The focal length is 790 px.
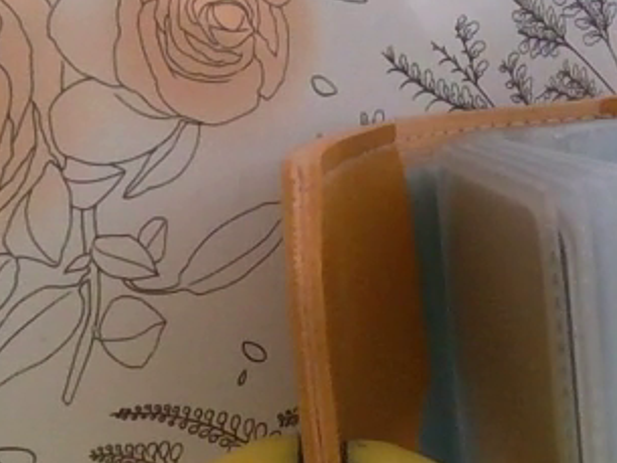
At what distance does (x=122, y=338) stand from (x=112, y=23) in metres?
0.04

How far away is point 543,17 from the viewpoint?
0.14m

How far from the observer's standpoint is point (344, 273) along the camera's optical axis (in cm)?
9.9

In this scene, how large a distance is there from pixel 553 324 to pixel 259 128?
0.05 metres

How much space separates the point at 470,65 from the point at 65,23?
2.73 inches

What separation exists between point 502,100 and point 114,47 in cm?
7.1

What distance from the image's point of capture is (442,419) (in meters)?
0.13

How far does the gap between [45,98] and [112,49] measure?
0.01 metres

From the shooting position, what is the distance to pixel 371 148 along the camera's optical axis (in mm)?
114

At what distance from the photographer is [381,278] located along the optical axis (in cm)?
11.2

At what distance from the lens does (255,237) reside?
0.373 ft

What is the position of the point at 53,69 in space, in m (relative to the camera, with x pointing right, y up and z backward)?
(-0.031, 0.020, -0.096)

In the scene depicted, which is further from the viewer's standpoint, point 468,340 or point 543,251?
point 468,340

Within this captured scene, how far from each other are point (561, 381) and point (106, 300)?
0.06 m

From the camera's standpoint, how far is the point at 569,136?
12.6 centimetres

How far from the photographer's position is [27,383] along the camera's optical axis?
0.320 ft

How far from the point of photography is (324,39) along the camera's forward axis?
11.7 centimetres

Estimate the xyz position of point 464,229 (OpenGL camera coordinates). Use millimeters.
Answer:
(23, 0, -116)

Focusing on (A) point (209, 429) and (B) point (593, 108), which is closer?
(A) point (209, 429)

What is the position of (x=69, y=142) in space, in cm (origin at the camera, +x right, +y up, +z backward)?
(-3.0, 1.1, -9.8)
